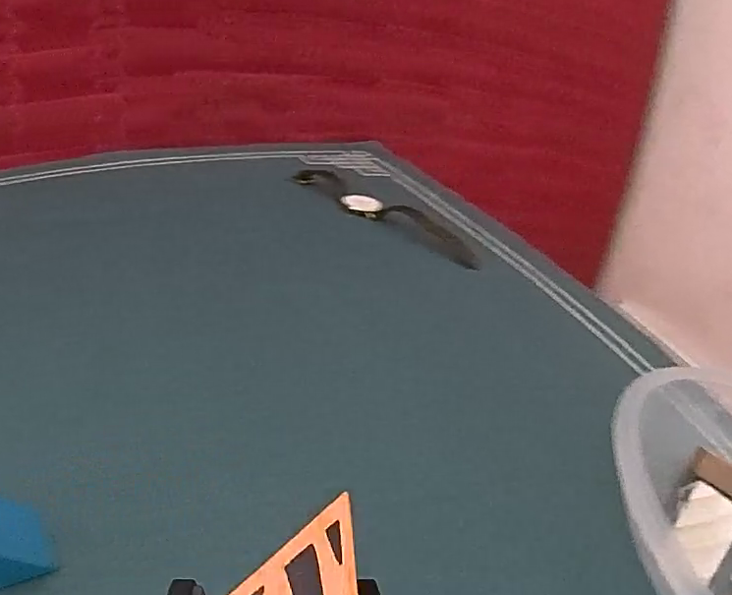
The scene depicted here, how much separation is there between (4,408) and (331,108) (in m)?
0.492

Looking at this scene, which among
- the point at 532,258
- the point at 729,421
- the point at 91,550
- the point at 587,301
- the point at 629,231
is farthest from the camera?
the point at 629,231

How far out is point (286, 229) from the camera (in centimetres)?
43.6

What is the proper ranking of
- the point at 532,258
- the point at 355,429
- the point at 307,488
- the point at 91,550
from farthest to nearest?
the point at 532,258 → the point at 355,429 → the point at 307,488 → the point at 91,550

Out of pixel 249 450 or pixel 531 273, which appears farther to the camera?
pixel 531 273

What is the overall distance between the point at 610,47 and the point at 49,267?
0.787 m

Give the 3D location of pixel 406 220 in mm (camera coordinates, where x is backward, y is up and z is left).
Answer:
(-493, 63, -33)

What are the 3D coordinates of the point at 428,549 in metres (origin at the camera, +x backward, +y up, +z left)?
(-0.218, -0.094, -0.026)

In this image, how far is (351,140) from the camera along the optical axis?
2.185 feet

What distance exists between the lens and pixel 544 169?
83.4cm

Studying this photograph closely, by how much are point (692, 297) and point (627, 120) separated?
0.957ft

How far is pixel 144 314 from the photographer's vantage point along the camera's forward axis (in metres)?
0.313

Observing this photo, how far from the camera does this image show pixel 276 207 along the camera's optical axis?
0.470m

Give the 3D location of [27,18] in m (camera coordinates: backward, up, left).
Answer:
(-0.442, 0.268, 0.280)

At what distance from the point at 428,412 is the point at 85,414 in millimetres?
159

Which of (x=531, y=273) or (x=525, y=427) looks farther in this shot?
(x=531, y=273)

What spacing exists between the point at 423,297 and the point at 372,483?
6.61 inches

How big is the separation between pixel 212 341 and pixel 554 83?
65.6cm

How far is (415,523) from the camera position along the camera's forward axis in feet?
0.745

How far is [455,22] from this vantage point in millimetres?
656

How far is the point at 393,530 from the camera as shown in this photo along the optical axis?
0.729 ft

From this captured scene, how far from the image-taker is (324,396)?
0.929ft

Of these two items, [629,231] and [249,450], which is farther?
[629,231]
